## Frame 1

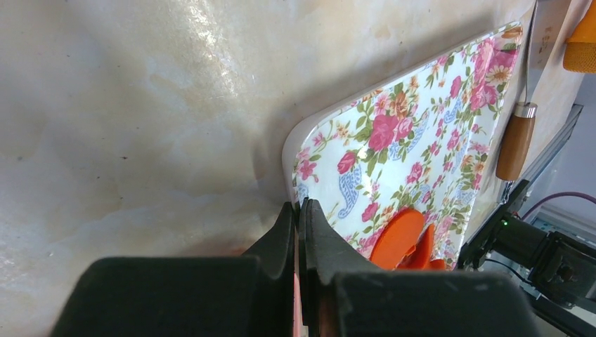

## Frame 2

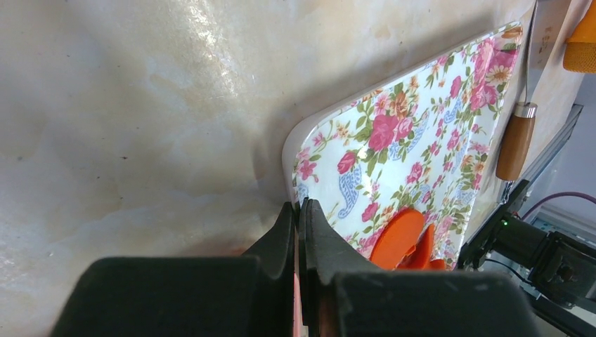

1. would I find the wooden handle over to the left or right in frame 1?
right
